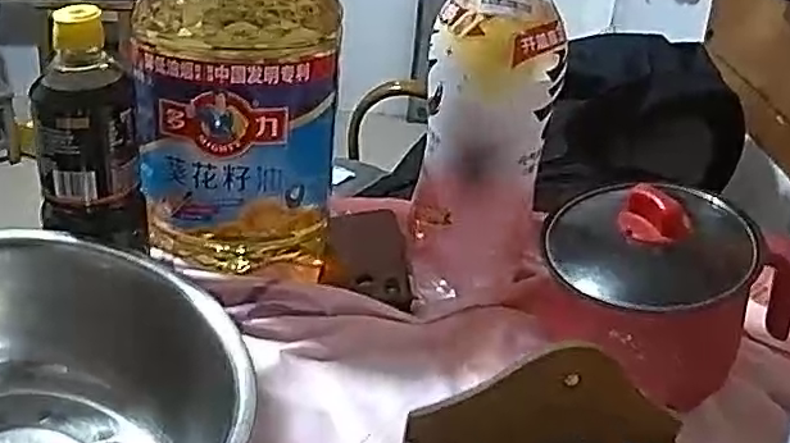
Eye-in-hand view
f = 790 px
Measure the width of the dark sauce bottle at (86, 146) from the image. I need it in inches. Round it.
3in.
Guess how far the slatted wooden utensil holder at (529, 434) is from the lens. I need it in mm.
360mm.
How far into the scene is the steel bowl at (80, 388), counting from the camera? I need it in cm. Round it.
55cm.
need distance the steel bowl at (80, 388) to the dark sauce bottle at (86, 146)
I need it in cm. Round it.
17cm.
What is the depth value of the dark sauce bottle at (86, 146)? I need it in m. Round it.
0.51m.
